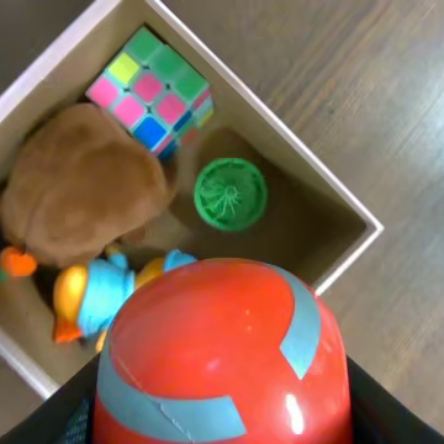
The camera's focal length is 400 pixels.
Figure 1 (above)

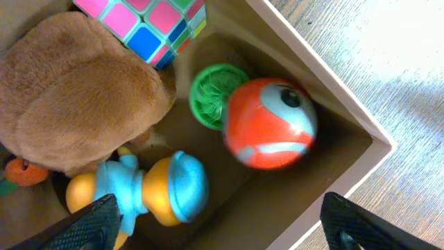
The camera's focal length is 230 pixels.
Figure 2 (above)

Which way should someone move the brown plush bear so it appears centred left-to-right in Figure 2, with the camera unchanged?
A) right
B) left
A)
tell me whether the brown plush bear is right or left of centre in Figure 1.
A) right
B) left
B)
